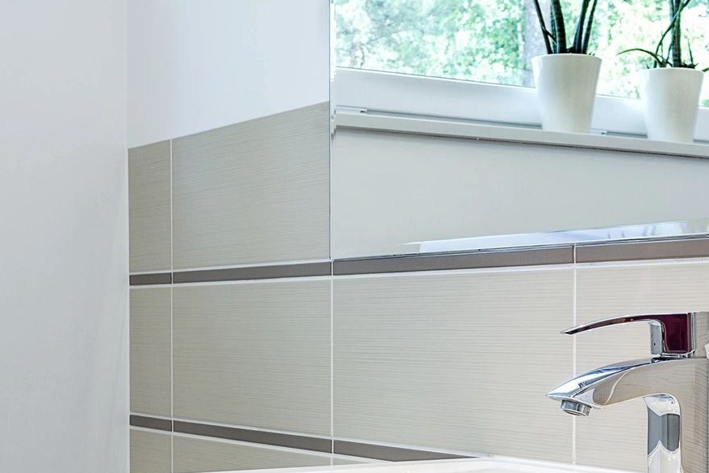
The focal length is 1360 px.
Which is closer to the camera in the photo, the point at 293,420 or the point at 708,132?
the point at 708,132

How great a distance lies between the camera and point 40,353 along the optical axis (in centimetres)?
204

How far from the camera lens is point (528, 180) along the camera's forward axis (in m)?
1.35

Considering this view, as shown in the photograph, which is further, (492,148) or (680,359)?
(492,148)

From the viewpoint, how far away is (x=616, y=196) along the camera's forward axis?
1220mm

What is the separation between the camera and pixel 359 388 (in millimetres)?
1552

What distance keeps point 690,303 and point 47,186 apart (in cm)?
122

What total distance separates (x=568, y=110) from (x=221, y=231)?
27.4 inches

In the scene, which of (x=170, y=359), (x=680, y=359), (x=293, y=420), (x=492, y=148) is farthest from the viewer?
(x=170, y=359)

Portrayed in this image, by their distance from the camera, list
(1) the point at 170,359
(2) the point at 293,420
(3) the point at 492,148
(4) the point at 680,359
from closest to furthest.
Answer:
1. (4) the point at 680,359
2. (3) the point at 492,148
3. (2) the point at 293,420
4. (1) the point at 170,359

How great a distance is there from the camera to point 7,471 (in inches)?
78.8

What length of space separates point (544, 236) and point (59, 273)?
3.27 feet

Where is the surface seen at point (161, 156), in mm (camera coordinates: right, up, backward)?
(-273, 112, -2027)

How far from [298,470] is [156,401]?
850mm

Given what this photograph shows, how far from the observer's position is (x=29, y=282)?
204 cm

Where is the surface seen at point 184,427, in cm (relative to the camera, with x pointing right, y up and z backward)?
(-24, -27, -194)

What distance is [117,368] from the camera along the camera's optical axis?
2109mm

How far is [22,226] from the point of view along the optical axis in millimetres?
2044

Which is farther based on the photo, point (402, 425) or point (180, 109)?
point (180, 109)

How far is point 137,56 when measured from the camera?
2.11m

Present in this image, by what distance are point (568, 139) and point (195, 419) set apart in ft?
2.71

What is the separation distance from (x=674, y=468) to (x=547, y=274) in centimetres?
32

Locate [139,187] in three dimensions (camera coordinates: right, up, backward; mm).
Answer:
(-314, 69, -2091)
